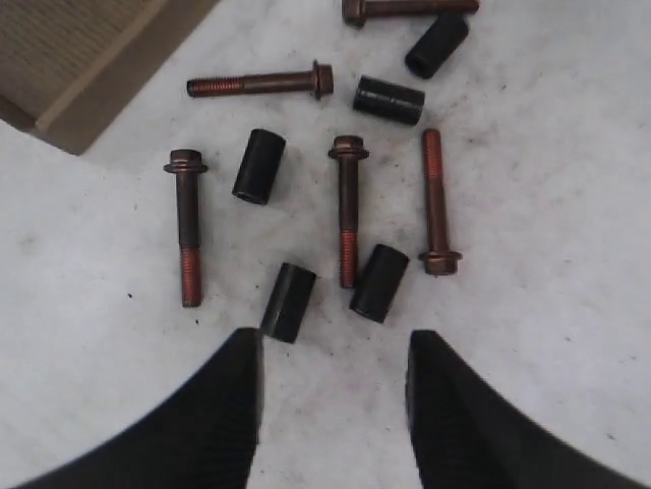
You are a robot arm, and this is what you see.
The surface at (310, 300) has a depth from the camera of 233 mm.
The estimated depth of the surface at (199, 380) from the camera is 89 mm.
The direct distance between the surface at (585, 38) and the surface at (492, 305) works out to 144 mm.
